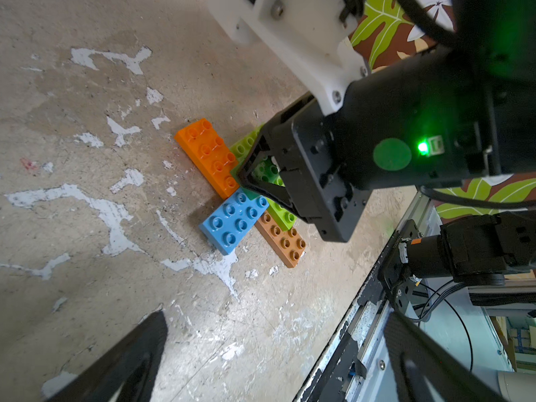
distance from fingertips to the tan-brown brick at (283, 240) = 13.6cm
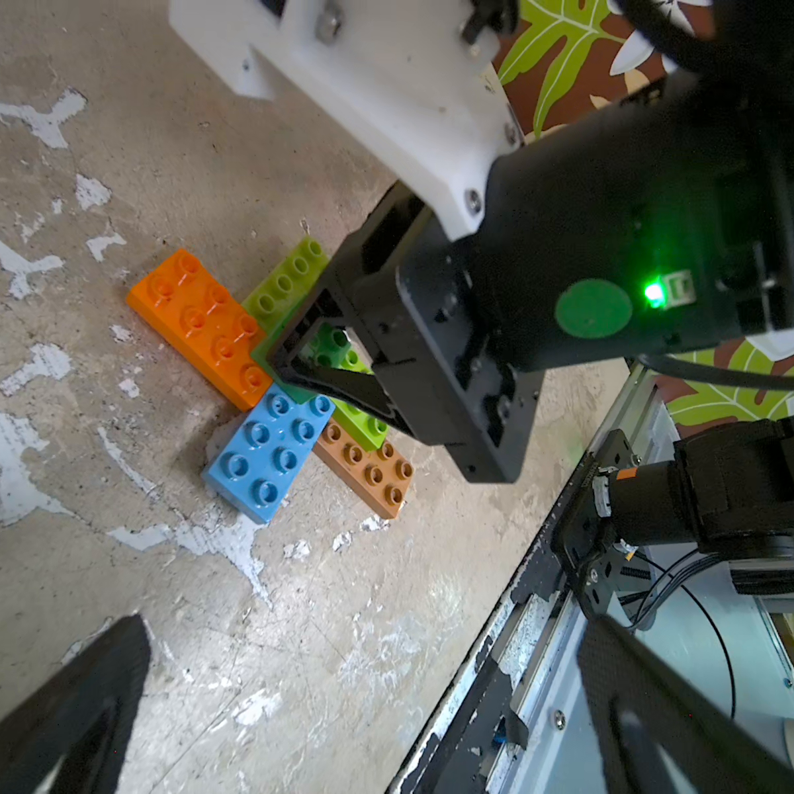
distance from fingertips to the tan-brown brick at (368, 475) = 13.5cm
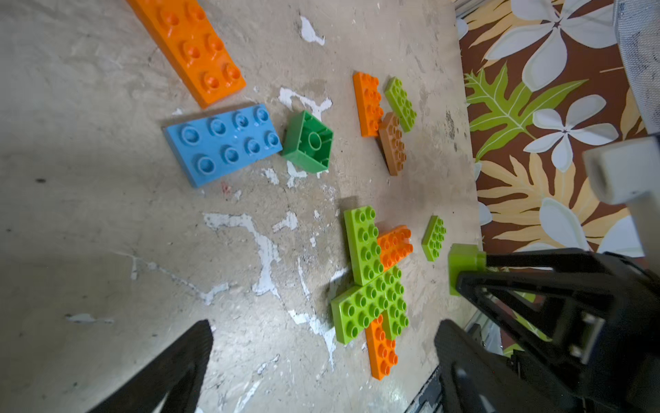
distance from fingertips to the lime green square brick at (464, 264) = 13.4cm
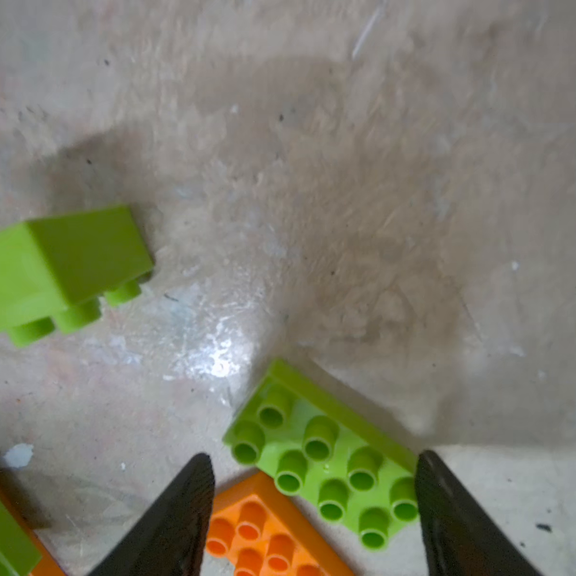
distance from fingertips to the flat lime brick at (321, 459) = 0.5cm
